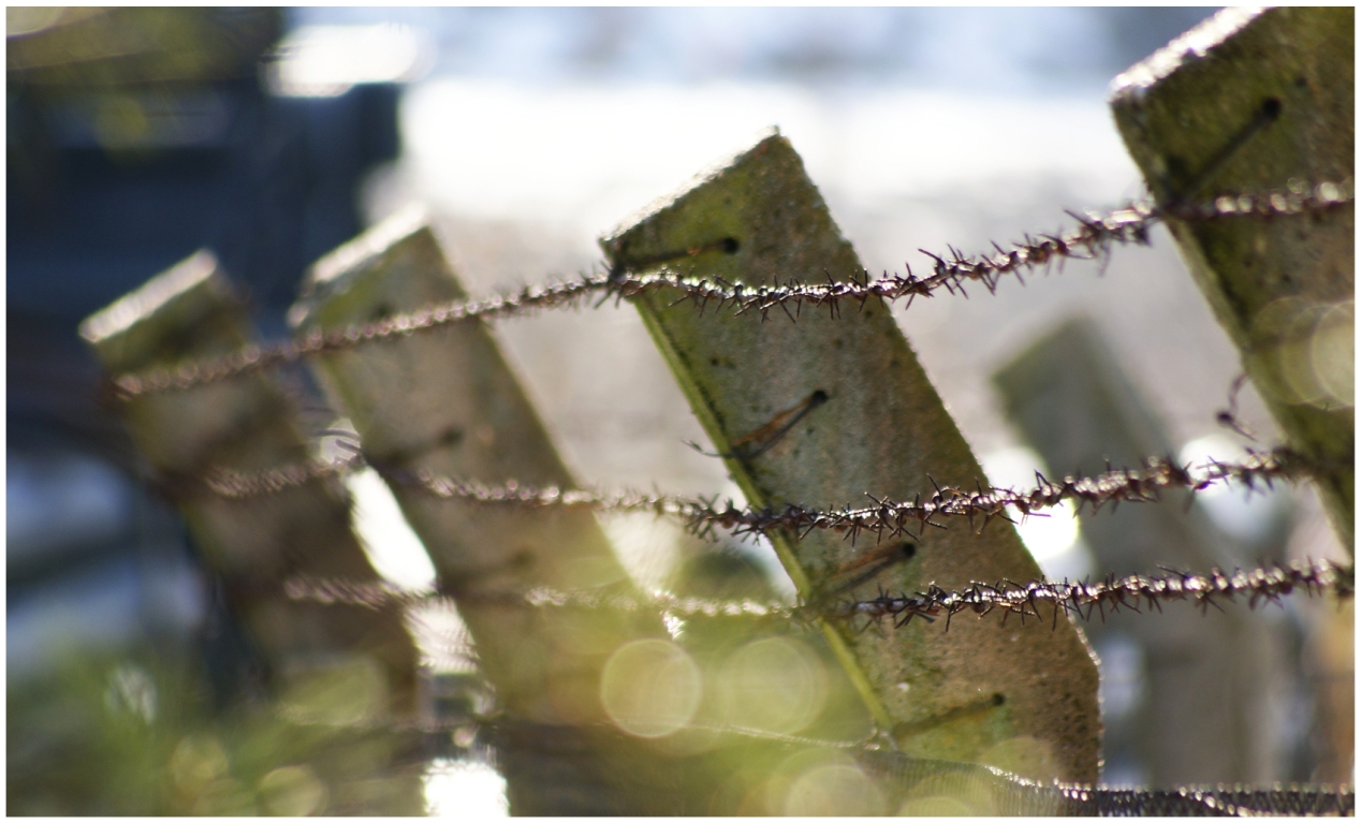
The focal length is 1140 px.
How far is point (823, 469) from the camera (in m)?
0.79
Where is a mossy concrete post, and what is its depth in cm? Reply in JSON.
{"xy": [857, 460], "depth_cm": 79.4}
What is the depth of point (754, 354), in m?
0.79
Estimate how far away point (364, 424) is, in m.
1.11
